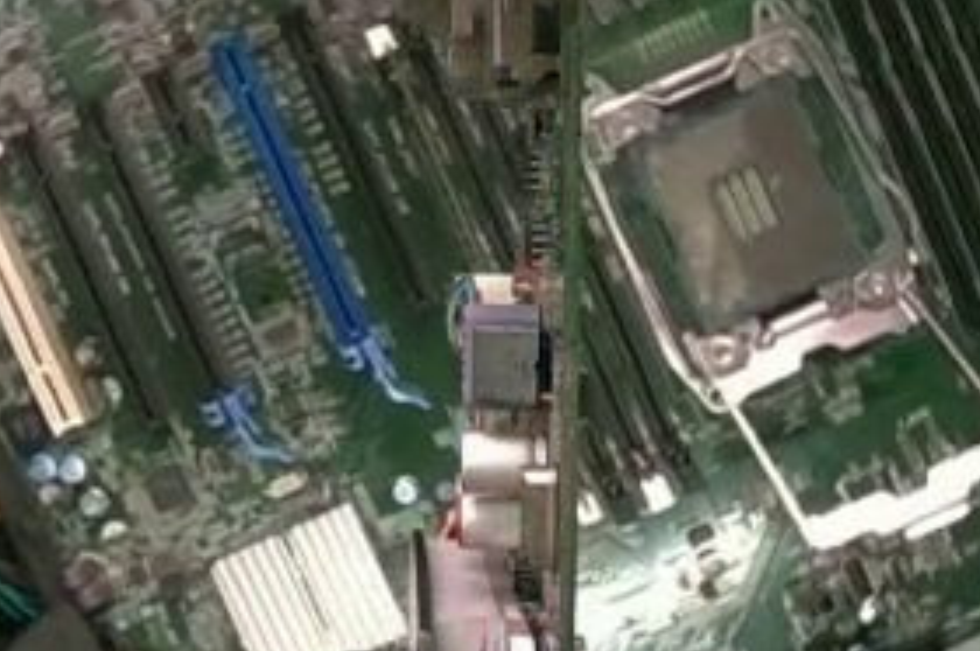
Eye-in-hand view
object width the CPU socket seen at [743, 190] = 76 millimeters.
the motherboard seen at [183, 204] distance from lens = 387 millimeters.
